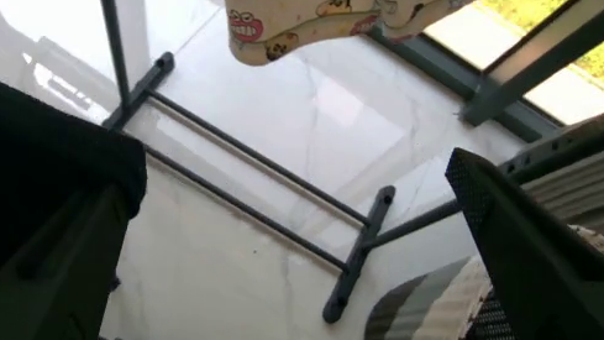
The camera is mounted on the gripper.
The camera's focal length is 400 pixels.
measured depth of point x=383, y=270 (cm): 120.3
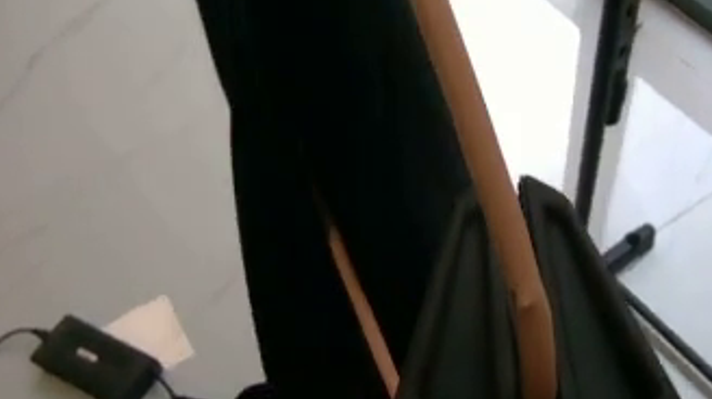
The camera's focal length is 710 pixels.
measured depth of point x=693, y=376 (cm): 116.4
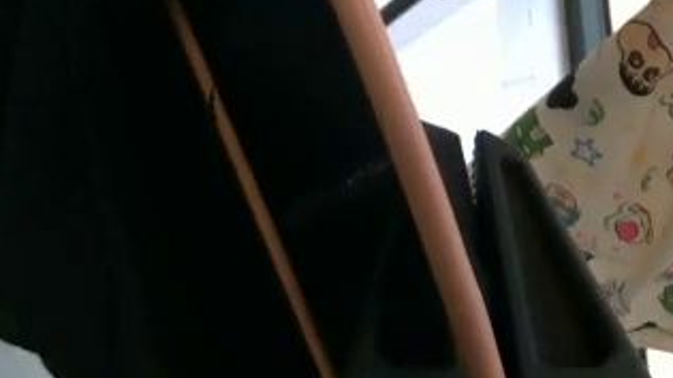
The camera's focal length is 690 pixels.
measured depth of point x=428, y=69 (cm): 147.5
